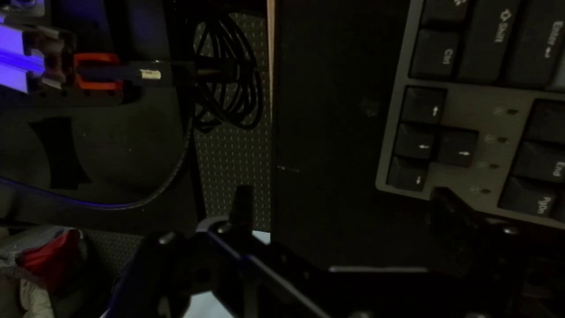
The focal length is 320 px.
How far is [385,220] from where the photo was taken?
0.221m

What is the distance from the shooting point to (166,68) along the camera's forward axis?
212 mm

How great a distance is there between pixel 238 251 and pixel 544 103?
0.511ft

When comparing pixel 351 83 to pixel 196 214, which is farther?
pixel 196 214

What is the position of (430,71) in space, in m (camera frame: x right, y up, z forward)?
(0.073, 0.045, 0.161)

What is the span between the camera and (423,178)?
0.179 m

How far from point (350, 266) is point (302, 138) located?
4.10 inches

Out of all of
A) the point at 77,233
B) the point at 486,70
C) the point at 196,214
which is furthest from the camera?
the point at 77,233

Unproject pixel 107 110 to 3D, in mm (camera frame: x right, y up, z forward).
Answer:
(-158, 45, 292)

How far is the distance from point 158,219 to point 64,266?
4.297ft

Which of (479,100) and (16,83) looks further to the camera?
(16,83)

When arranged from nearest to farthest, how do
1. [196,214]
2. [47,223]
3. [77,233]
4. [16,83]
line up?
[16,83] → [196,214] → [47,223] → [77,233]

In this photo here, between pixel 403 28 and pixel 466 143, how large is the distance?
7.1cm

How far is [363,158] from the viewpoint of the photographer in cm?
21.0

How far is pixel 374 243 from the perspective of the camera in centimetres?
23.0

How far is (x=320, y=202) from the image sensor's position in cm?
23.0

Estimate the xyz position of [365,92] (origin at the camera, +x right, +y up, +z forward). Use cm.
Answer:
(4.9, 4.1, 19.5)

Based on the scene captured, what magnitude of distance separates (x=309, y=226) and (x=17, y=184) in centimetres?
27.7

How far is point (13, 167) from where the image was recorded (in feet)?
1.172

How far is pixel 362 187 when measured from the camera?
21.7 cm

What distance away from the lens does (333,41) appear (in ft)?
0.620

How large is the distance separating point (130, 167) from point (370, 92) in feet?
0.765

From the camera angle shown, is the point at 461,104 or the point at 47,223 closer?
the point at 461,104
